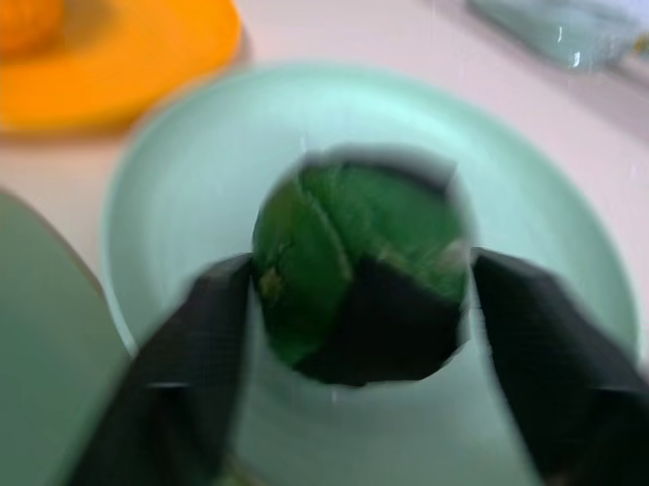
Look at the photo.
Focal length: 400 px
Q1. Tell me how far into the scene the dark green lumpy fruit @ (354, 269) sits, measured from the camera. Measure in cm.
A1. 8.0

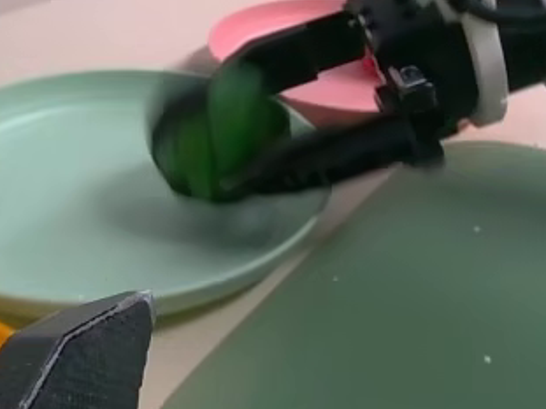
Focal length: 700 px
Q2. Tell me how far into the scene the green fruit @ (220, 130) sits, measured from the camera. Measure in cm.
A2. 28.1

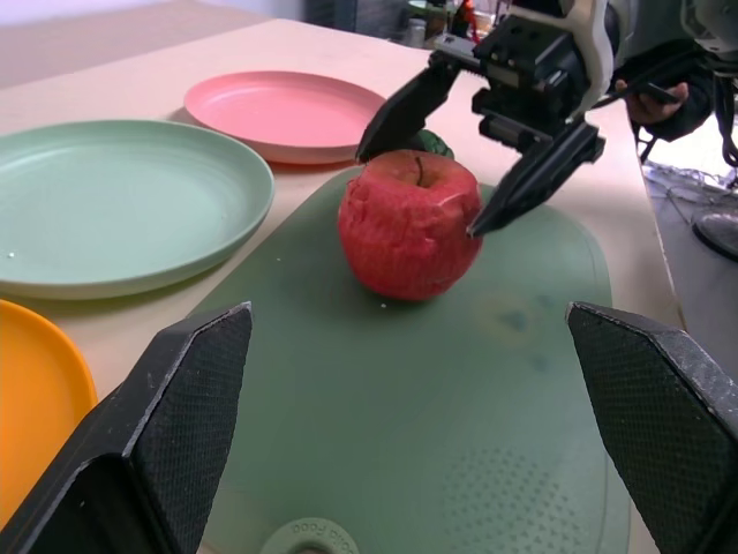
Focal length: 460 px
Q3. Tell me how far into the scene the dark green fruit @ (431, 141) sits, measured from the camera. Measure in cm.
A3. 30.4

